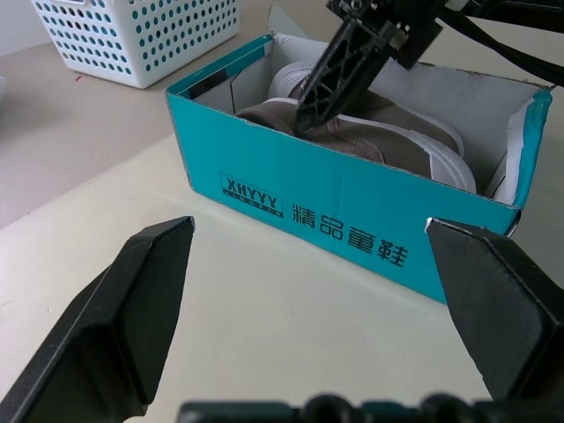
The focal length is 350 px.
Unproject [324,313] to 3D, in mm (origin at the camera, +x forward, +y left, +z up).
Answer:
(183, -23, -53)

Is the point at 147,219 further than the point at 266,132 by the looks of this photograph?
Yes

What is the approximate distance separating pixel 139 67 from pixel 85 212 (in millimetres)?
181

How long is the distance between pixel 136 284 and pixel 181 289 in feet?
0.093

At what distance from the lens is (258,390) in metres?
0.155

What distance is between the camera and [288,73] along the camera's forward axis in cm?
24.3

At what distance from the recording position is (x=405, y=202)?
0.154 meters

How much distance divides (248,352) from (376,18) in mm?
174

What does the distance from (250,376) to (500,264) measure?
0.126 m

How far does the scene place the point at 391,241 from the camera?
173 millimetres

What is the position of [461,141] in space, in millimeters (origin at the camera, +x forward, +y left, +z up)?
(217, -113, 46)

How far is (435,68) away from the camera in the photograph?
0.709ft

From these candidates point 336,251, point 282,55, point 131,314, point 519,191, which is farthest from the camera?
point 282,55

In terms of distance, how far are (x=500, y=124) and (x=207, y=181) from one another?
187mm

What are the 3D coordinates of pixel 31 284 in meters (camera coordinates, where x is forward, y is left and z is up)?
(0.198, 0.145, -0.041)

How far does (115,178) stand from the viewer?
26.2 cm

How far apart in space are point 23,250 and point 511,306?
0.839ft

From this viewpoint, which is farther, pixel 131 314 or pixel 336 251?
pixel 336 251

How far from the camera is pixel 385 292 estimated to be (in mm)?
189

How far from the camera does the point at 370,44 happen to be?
6.79 inches

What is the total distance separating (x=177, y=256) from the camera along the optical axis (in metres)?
0.089

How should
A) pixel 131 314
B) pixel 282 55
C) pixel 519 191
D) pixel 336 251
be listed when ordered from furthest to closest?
pixel 282 55 → pixel 336 251 → pixel 519 191 → pixel 131 314

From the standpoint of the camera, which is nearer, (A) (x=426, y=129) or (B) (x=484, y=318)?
(B) (x=484, y=318)
